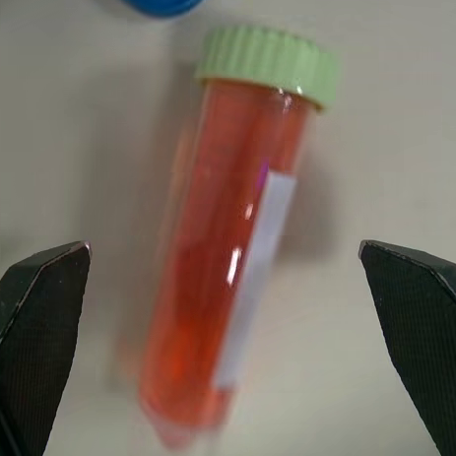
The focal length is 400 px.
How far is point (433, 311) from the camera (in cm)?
7.2
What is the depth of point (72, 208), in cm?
12.4
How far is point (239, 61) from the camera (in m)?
0.093
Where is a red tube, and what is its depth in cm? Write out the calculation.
Pixel: (225, 269)
Edges: (196, 431), (276, 28)
Apparent span = √((276 − 196)² + (431 − 28)²) = 411 px
True span ≈ 11.0 cm
Depth = focal length × true span / apparent span = 400 × 11.0 / 411 = 10.7 cm
